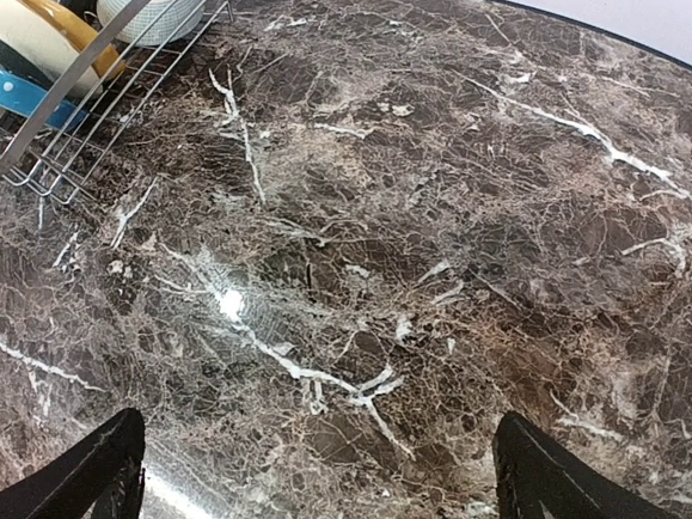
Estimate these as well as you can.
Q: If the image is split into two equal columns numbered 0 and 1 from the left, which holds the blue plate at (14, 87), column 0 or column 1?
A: column 0
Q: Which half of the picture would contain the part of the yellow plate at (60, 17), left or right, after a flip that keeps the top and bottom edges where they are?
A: right
